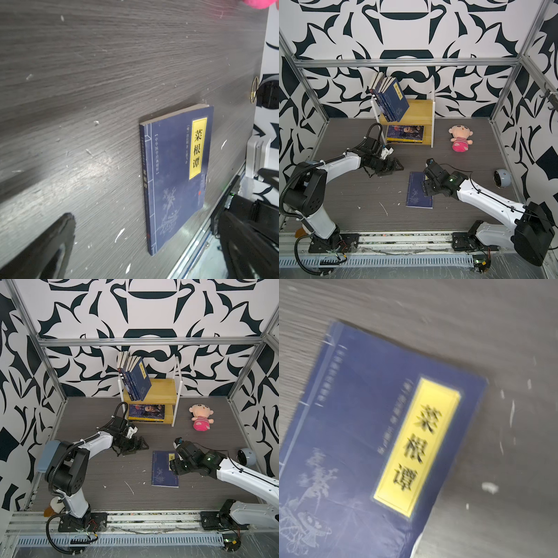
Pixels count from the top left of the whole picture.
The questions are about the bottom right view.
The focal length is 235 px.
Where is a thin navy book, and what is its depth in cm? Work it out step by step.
Pixel: (367, 462)
Edges: (282, 442), (433, 504)
Apparent size = √((433 − 282)² + (504 − 442)²) = 163 px
True size ≈ 12.4 cm
Distance from the camera = focal length × true size / apparent size = 235 × 12.4 / 163 = 17.9 cm
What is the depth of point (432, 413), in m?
0.172
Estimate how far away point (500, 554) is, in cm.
17.9
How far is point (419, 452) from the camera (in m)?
0.174
